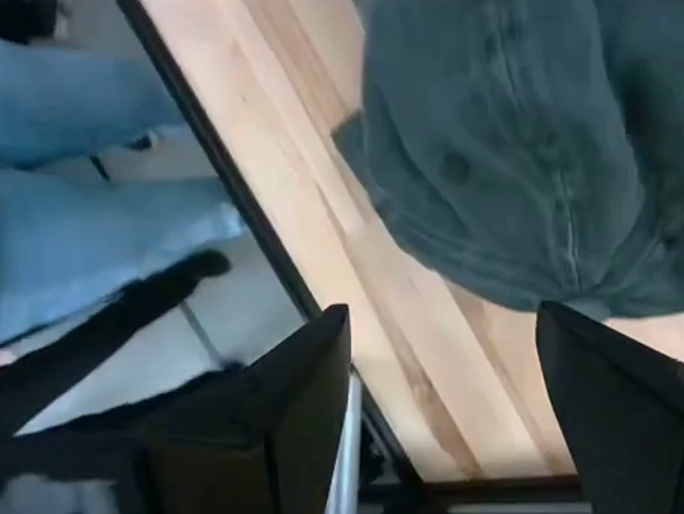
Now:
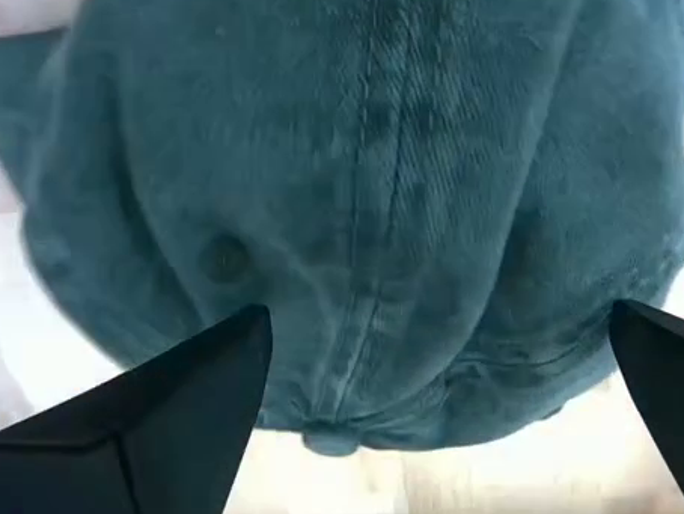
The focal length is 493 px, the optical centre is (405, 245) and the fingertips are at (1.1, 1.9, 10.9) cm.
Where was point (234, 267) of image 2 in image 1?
[462, 172]
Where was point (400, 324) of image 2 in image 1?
[582, 185]
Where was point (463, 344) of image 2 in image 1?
[632, 184]
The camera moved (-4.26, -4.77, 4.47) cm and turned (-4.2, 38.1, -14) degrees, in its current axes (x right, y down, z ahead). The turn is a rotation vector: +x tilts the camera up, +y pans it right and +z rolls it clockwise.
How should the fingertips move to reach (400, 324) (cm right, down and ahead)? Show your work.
Same point in image 1: (582, 185)
Lens distortion: small
With the camera's turn undone = (582, 185) rotated by (4.2, -38.1, 14) degrees = (259, 152)
Disparity in y = 152 − 324 = -172 px
Pixels from centre = 152 − 245 = -93 px
Depth = (focal length × move down − pixels from centre × move ahead) ÷ disparity = (493 × (-4.77) − (-93) × 4.47) ÷ (-172) = (-2351.61 − (-415.71)) ÷ (-172) = -1935.9 ÷ (-172) = 11.3 cm
Right of the camera = (x − centre x) × depth ÷ focal length = (400 − 405) × 11.3 ÷ 493 = -0.1 cm
Down from the camera = (y − centre y) × depth ÷ focal length = (324 − 245) × 11.3 ÷ 493 = 1.8 cm
Offset = (right, down, depth) − fingertips = (-0.1, 1.8, 11.3) − (1.1, 1.9, 10.9) = (-1.2, -0.1, 0.4) cm
Between the fingers? yes
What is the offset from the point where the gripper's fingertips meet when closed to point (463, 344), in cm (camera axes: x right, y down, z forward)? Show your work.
Same point in image 1: (632, 184)
Lens distortion: small
With the camera's turn undone = (632, 184) rotated by (4.2, -38.1, 14) degrees = (303, 166)
Disparity in y = 166 − 344 = -178 px
Pixels from centre = 166 − 245 = -79 px
Depth = (focal length × move down − pixels from centre × move ahead) ÷ disparity = (493 × (-4.77) − (-79) × 4.47) ÷ (-178) = (-2351.61 − (-353.13)) ÷ (-178) = -1998.48 ÷ (-178) = 11.2 cm
Right of the camera = (x − centre x) × depth ÷ focal length = (463 − 405) × 11.2 ÷ 493 = 1.3 cm
Down from the camera = (y − centre y) × depth ÷ focal length = (344 − 245) × 11.2 ÷ 493 = 2.2 cm
Offset = (right, down, depth) − fingertips = (1.3, 2.2, 11.2) − (1.1, 1.9, 10.9) = (0.2, 0.3, 0.3) cm
Between the fingers? yes
